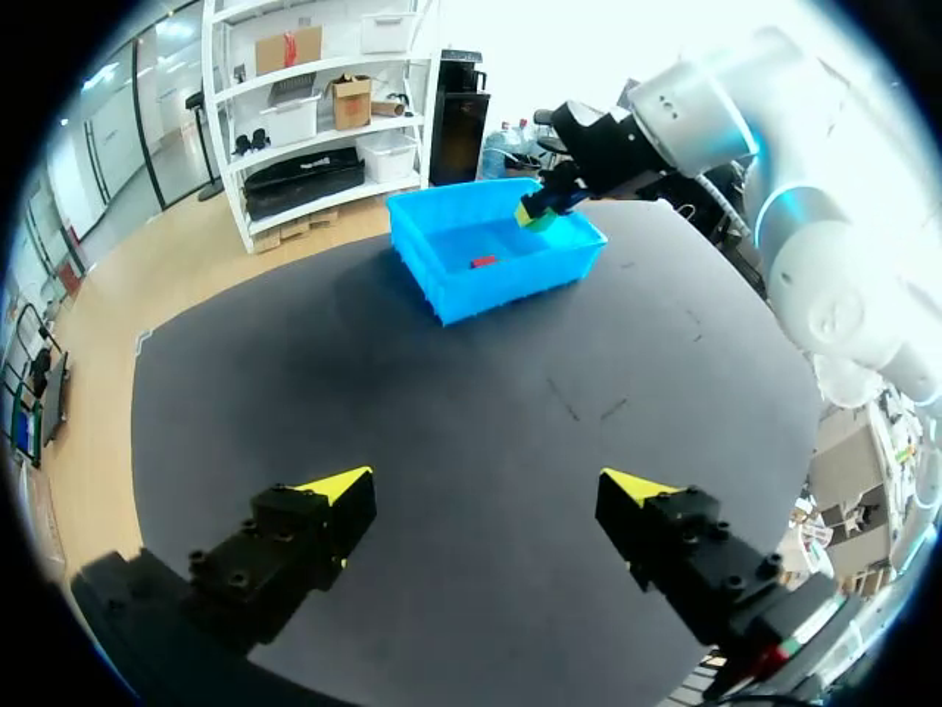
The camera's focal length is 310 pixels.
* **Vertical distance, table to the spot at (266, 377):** 0.0 cm
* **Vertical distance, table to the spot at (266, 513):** 17.7 cm
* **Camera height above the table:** 25.6 cm
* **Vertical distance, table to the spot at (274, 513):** 17.8 cm
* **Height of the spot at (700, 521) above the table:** 19.3 cm
